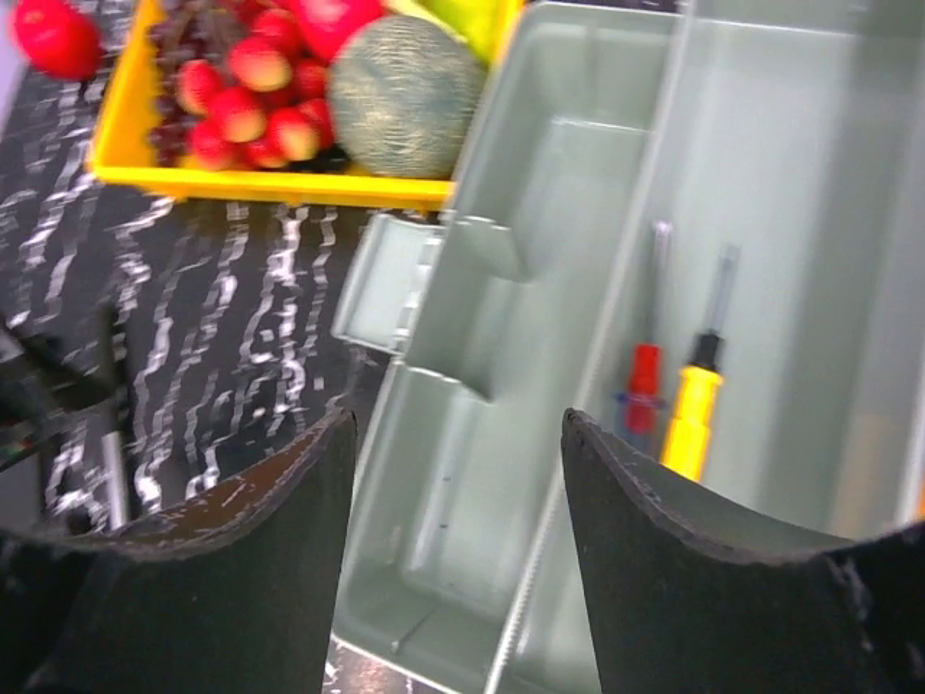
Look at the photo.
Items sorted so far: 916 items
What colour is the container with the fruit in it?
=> The container with the fruit is yellow.
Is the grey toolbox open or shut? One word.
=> Open
Along the direction of approach, how far does the red screwdriver seen at <642, 391> lie ahead of the tips? Measure in centimetres. Answer in JSON.
=> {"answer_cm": 7.6}
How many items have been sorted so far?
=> So far, 916 items have been sorted.
Checking: how far is the yellow screwdriver seen at <693, 425> from my camera right now? Measure in centimetres. Answer in JSON.
=> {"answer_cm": 26.1}
Give the horizontal offset in the image from the fingertips to the yellow screwdriver seen at <693, 425>. Measure in centimetres. Answer in JSON. Use signs: + is left.
=> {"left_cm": -10.6}
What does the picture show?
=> A gripper is over a grey box holding two tools, with a container of fruit-like items beside it on a black, white-veined surface.
